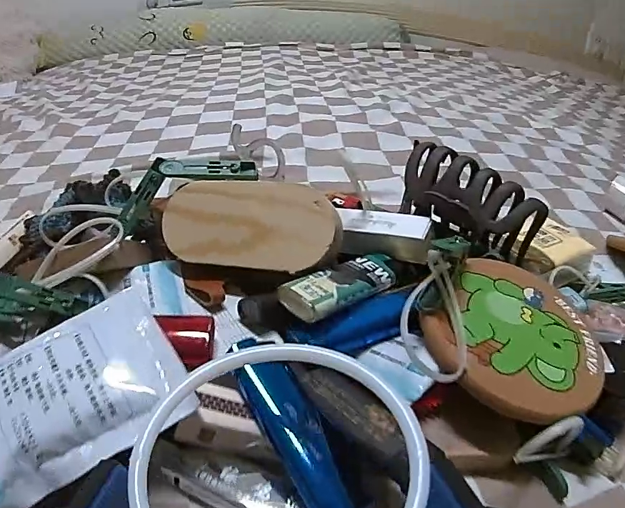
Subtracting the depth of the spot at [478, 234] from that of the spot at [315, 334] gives -4 centimetres.
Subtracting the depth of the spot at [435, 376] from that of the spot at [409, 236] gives 7 centimetres.
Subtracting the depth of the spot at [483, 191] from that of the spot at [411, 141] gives 23 centimetres.
